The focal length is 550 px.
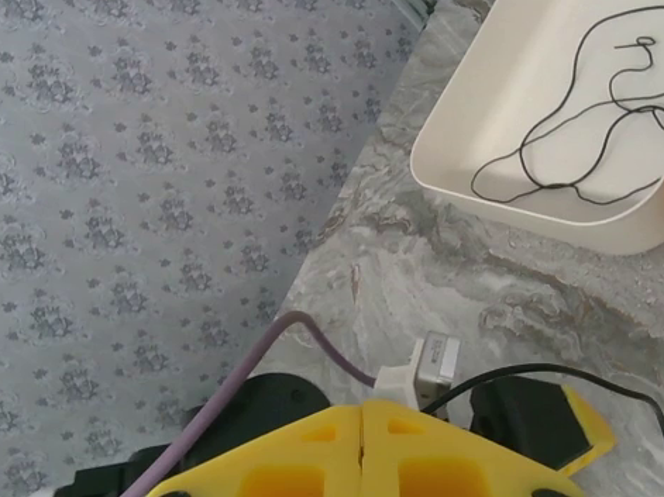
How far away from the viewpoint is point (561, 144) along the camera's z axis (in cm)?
51.3

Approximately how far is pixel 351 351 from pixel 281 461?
0.535m

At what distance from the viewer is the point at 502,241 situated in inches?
20.50

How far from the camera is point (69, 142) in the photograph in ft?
2.013

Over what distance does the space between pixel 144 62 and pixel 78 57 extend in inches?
2.81

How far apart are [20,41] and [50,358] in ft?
1.143

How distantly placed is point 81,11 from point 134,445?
52.6 cm

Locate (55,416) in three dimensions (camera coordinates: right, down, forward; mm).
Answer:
(-321, 195, 659)

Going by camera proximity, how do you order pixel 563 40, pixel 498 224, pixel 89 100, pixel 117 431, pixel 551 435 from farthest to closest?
pixel 117 431 > pixel 89 100 > pixel 563 40 > pixel 498 224 > pixel 551 435

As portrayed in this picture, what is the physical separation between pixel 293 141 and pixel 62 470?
504 millimetres

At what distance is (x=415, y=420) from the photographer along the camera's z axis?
83mm

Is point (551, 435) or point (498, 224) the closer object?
point (551, 435)

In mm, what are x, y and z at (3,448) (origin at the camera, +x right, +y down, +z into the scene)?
(-364, 222, 633)

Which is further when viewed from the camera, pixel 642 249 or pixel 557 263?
pixel 557 263

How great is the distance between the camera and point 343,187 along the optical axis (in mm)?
750

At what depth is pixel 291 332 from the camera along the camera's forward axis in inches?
26.98

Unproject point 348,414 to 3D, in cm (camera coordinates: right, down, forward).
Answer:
(0.3, 2.6, 8.6)

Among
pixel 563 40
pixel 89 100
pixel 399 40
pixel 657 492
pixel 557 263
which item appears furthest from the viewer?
pixel 399 40

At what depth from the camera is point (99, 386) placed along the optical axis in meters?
0.682

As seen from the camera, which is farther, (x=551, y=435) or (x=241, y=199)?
(x=241, y=199)

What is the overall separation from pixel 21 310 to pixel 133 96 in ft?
0.884

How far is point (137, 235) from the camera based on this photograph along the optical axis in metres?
0.674

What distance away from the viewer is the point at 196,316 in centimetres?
73.9
